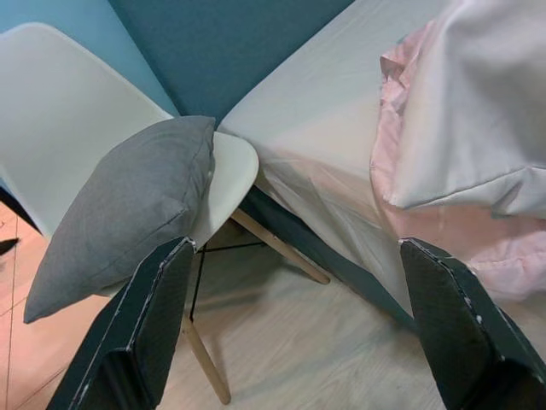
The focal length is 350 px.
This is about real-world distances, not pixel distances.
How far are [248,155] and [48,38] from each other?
46.5cm

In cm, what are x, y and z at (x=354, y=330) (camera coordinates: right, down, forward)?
(17.0, 27.1, 74.4)

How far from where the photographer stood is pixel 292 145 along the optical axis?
1.959 ft

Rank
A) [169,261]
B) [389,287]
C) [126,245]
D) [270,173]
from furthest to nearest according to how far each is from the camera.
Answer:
[270,173], [389,287], [126,245], [169,261]

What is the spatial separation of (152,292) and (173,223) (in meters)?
0.36

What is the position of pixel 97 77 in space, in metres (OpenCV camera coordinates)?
(-0.374, -0.266, 0.735)

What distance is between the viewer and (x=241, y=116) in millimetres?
796

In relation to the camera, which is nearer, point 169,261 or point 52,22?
point 169,261

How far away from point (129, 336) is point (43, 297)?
485 millimetres

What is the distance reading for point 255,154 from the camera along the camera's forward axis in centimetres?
64.6

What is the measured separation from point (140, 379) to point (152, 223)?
377 millimetres

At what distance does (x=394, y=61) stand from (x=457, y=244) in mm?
302

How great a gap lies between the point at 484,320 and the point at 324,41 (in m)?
0.90

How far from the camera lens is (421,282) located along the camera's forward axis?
0.10 m

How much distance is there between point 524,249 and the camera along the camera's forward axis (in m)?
0.26

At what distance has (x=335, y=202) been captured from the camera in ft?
1.71

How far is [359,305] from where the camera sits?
30.77 inches

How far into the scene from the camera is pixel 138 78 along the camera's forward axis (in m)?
0.81

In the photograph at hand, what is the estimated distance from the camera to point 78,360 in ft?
0.21

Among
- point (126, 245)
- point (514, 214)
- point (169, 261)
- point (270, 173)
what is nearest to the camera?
point (169, 261)

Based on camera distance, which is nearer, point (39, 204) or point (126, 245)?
point (126, 245)

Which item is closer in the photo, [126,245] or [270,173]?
[126,245]

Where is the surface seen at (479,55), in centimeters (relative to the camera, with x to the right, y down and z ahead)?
(11.5, -8.3, 19.4)
